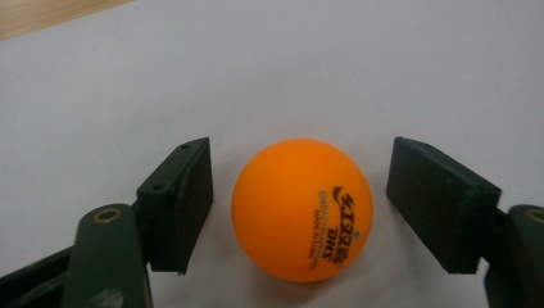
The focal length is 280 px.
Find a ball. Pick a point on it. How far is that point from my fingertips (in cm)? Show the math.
Where the fingertips would meet: at (296, 159), depth ≈ 11.2 cm
Ball: at (300, 207), depth ≈ 6.4 cm
Forward = object depth - fingertip depth = 6.4 - 11.2 = -4.8 cm
Right of the fingertips ≈ -0.3 cm
Down from the fingertips ≈ 1.0 cm
Straight-line distance = sqrt(forward^2 + right^2 + down^2) = sqrt((-4.8)^2 + (-0.3)^2 + 1.0^2) = 4.9 cm
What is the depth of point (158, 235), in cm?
6.4
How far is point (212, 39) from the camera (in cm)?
14.7
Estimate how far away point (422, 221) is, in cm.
7.6
